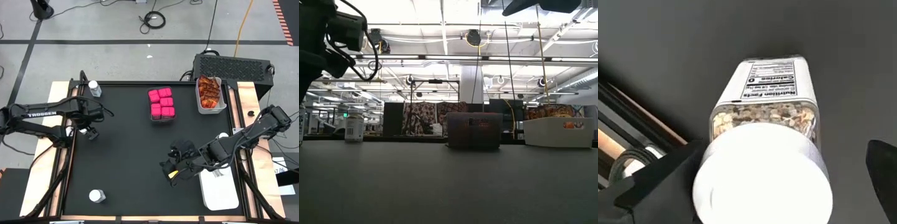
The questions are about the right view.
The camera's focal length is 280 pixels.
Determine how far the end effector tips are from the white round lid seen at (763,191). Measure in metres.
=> 0.028 m away.
